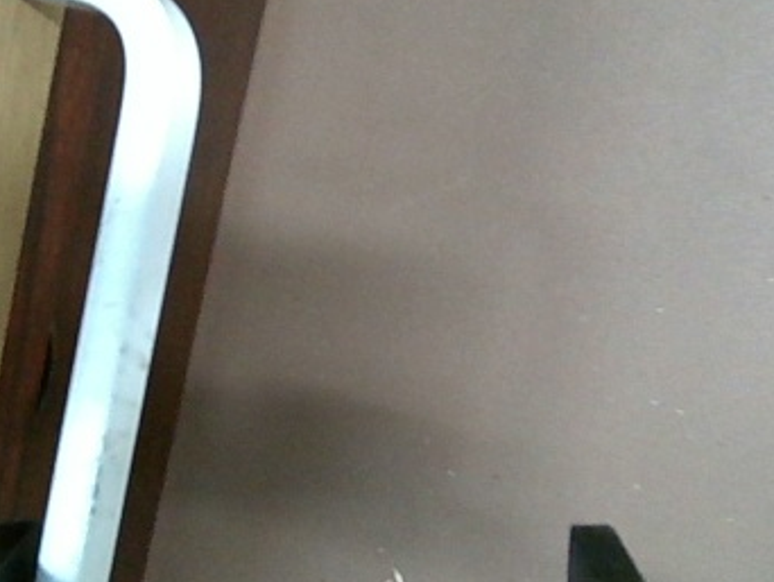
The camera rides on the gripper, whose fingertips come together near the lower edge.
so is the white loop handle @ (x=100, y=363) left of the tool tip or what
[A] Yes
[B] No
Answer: [A] Yes
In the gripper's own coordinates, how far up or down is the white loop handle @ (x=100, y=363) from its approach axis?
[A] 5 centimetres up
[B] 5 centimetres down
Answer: [A] 5 centimetres up
